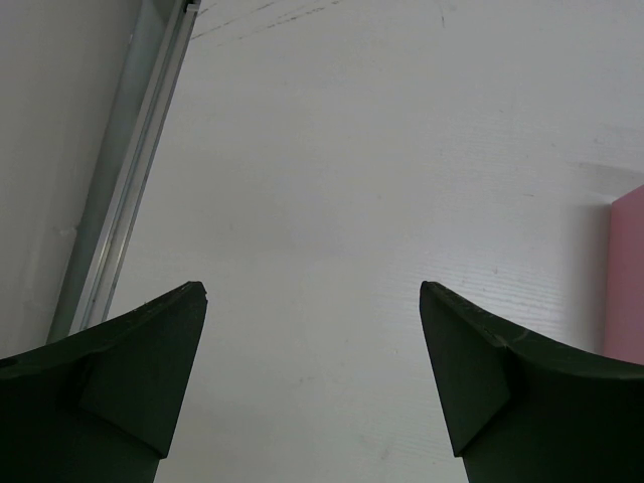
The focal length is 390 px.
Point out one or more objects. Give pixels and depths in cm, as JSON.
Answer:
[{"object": "metal rail", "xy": [121, 200], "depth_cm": 45.2}]

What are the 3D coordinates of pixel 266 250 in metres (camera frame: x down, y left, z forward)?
(0.003, 0.059, 0.395)

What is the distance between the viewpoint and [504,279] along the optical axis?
1.240ft

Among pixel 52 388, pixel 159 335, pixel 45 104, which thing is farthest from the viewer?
pixel 45 104

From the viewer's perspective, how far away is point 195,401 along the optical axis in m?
0.361

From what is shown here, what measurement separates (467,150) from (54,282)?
477mm

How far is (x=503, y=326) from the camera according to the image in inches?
3.78

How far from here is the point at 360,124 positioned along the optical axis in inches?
16.82

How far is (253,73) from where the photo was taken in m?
0.450

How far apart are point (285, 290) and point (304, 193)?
10.2 cm

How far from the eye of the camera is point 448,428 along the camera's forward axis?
11.7cm

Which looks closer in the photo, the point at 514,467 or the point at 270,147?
the point at 514,467

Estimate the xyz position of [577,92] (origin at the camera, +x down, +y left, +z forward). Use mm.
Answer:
(-170, -277, 428)

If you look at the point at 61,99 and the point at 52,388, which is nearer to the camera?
the point at 52,388

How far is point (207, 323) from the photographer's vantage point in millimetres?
379

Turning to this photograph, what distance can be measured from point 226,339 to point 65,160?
277 millimetres

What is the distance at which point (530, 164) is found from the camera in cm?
40.8

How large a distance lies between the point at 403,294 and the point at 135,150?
1.164 ft
